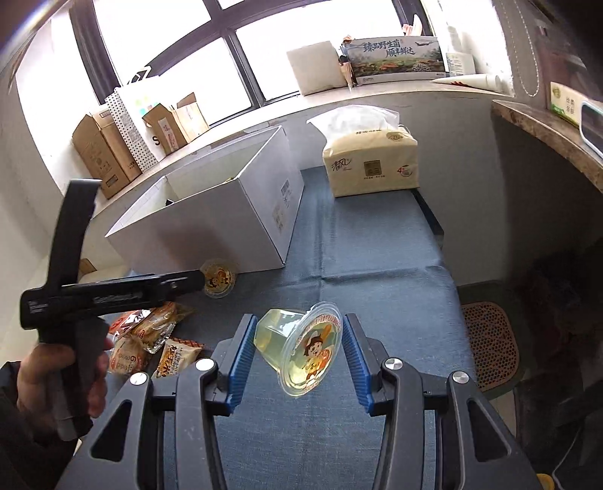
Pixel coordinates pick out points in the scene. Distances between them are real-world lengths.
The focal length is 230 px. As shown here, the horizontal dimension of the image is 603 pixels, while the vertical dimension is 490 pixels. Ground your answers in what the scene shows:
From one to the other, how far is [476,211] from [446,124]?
0.242 metres

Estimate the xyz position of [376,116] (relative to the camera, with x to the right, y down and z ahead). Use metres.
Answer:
(0.111, -0.202, 0.264)

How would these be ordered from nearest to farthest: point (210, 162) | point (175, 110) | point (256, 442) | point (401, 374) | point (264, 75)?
point (401, 374) < point (256, 442) < point (210, 162) < point (175, 110) < point (264, 75)

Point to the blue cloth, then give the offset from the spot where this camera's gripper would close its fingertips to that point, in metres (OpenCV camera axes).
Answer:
[377,301], offset (0.072, 0.001, 0.070)

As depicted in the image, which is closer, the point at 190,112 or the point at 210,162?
the point at 210,162

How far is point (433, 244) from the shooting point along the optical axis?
0.726ft

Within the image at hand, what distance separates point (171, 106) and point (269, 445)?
1222 mm

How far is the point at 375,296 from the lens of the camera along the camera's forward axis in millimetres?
204

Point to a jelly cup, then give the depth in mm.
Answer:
(302, 349), 96 mm

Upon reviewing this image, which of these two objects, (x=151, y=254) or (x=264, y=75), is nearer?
(x=151, y=254)

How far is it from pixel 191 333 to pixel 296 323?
20.3cm

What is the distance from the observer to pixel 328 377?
0.166 meters

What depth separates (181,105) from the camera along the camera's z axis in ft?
2.604

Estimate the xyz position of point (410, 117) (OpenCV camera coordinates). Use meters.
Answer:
(0.212, -0.269, 0.335)

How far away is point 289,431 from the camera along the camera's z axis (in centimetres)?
14.3

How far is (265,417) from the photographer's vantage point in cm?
15.6

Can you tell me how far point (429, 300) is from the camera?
7.08 inches

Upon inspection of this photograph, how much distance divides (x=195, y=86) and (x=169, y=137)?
328 mm

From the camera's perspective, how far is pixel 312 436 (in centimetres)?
13.5
